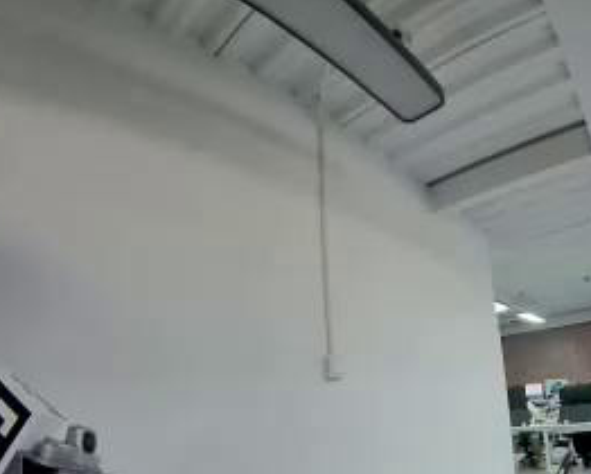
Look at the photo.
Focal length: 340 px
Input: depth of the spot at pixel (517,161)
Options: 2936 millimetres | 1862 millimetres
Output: 1862 millimetres
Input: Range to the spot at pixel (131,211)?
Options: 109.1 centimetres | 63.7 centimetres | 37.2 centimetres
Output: 109.1 centimetres
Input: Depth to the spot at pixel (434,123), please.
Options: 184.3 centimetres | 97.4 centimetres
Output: 184.3 centimetres
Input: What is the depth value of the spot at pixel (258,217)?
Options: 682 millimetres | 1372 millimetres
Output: 1372 millimetres
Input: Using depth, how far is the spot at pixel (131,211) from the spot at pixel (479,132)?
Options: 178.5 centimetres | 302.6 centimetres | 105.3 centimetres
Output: 178.5 centimetres
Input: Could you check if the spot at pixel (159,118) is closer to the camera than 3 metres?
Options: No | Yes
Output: Yes
